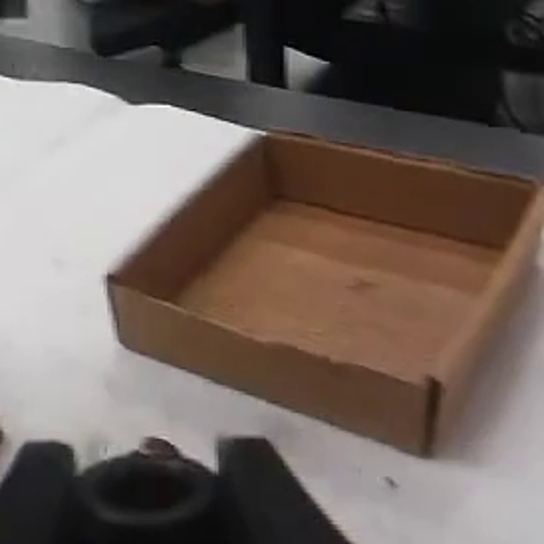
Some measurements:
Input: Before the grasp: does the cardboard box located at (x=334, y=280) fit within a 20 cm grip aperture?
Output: Yes
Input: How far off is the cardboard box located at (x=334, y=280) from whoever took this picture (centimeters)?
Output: 48.2 cm
